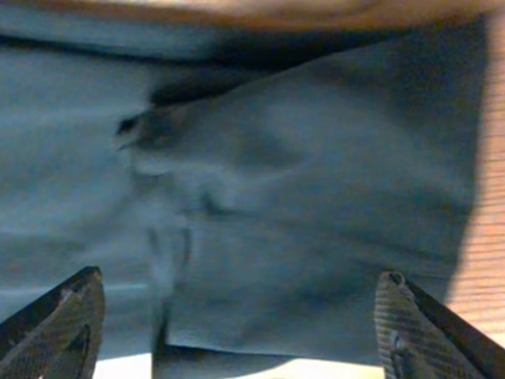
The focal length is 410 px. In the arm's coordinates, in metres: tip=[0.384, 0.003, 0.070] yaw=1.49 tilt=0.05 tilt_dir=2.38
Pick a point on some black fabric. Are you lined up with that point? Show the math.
Black fabric: at (235, 165)
Where the gripper would land: (236, 178)
Offset right in the image ≈ 0.000 m
Offset up in the image ≈ 0.006 m
Image right, in the arm's axes = (cos(yaw), sin(yaw)) = (cos(1.49), sin(1.49)) = (0.081, 0.997)
Image up, in the arm's axes = (-sin(yaw), cos(yaw)) = (-0.997, 0.081)
Move = offset right × image right + offset up × image up = 0.000 × (0.081, 0.997) + 0.006 × (-0.997, 0.081) = (-0.006, 0.000) m
Goal = tip + move = (0.384, 0.003) + (-0.006, 0.000) = (0.378, 0.003) m
Length of the move = √((-0.006)² + 0.000²) = 0.006 m
Lined up (within 0.02 m)? 0.006 < 0.02, so yes
